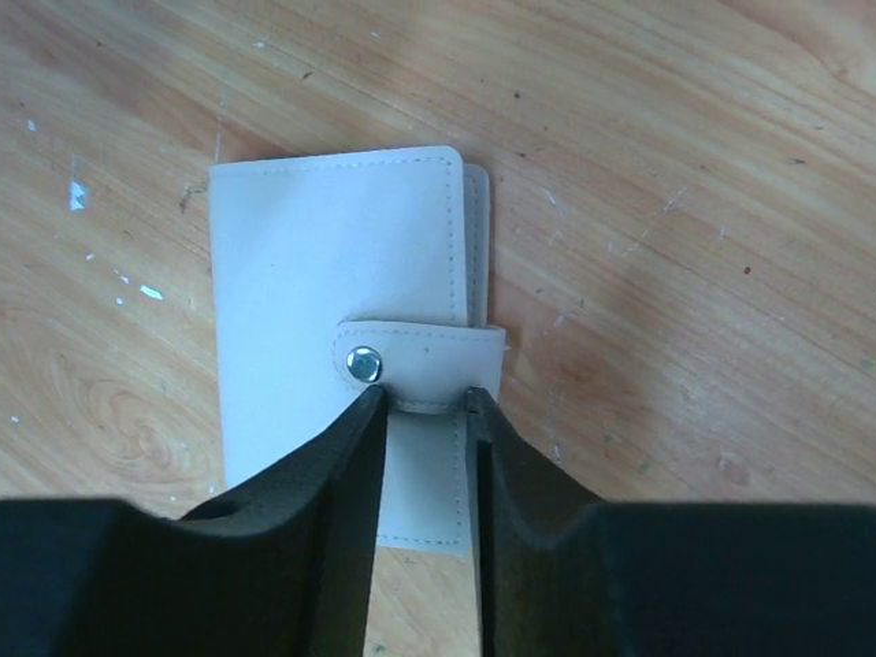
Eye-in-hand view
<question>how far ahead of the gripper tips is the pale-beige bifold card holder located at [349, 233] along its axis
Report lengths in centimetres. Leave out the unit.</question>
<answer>3.6</answer>
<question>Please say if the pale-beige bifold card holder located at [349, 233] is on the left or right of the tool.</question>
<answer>left</answer>
